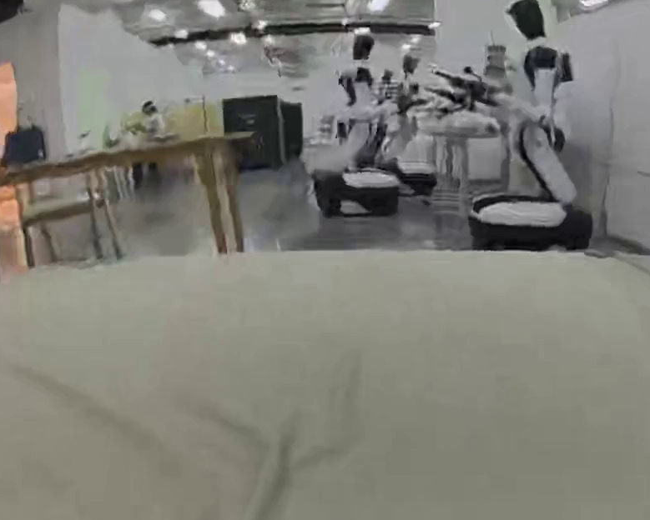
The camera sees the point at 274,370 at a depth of 55 cm.
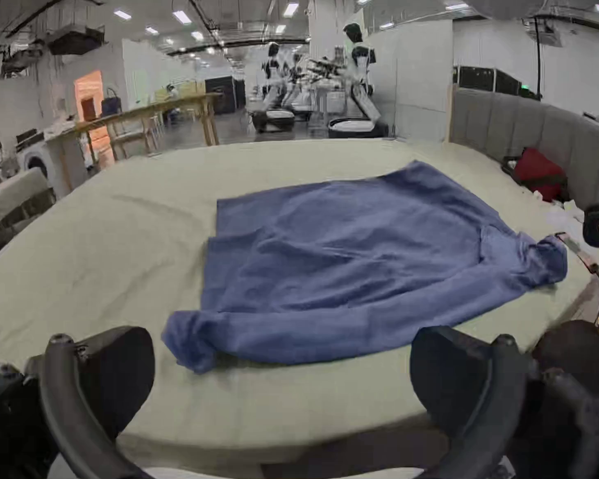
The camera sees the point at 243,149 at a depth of 94 cm.
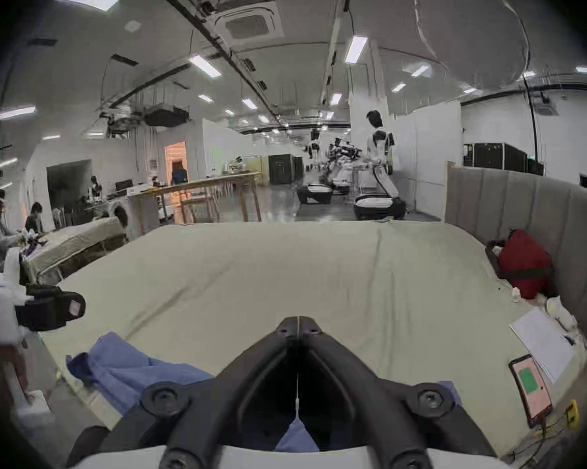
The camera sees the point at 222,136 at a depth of 716 cm.
